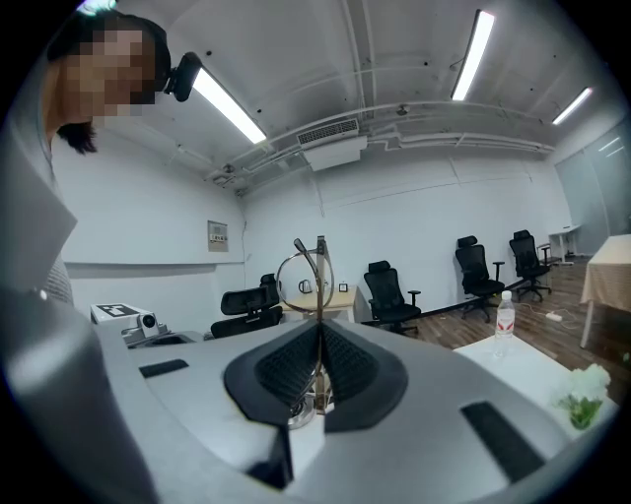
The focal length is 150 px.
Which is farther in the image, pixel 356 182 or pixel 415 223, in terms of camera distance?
pixel 356 182

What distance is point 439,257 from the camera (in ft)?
6.805

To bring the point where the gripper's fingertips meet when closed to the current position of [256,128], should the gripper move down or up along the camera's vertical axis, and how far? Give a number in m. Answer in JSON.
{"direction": "up", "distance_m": 1.502}

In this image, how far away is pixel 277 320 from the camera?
108.1 cm

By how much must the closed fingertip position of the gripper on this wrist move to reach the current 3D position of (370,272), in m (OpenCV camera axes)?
(0.814, 0.336, 2.170)

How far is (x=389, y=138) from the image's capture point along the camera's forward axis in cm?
190.8

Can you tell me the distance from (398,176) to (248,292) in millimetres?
2872

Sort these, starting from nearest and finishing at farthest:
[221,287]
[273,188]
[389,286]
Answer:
1. [389,286]
2. [221,287]
3. [273,188]

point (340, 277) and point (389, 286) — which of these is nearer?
point (389, 286)

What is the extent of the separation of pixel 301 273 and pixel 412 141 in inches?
117.89

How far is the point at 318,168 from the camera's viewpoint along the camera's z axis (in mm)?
2529

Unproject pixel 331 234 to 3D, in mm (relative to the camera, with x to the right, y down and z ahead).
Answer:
(218, -232, 2609)

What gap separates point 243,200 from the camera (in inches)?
129.60

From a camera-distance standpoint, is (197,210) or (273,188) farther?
(273,188)

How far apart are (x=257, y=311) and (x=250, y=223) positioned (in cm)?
266.3

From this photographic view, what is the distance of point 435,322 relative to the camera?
1803 mm

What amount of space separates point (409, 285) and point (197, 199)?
3.972 m

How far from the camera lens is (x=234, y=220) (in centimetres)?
299.0

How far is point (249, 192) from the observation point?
3.216 meters

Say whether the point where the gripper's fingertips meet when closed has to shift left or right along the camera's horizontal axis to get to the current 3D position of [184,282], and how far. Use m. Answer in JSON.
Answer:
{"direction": "left", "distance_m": 2.077}

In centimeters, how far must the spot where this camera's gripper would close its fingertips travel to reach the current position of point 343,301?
161.6

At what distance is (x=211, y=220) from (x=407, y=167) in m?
3.805

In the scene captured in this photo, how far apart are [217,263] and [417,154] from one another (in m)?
4.338

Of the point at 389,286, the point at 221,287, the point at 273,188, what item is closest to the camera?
the point at 389,286

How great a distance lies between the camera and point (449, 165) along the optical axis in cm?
208.7

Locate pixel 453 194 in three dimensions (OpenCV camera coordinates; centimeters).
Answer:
(240.5, -96.4, 205.3)

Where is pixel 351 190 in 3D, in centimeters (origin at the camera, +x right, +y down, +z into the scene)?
(58.3, -104.6, 257.2)
